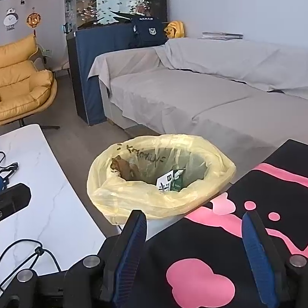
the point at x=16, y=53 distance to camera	1926 millimeters
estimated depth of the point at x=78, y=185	1363 millimeters
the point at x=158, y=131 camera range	1312 millimeters
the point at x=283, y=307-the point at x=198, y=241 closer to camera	the point at x=283, y=307
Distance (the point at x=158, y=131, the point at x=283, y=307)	1268 millimeters
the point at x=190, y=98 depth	1189 millimeters
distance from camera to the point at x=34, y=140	989 millimeters
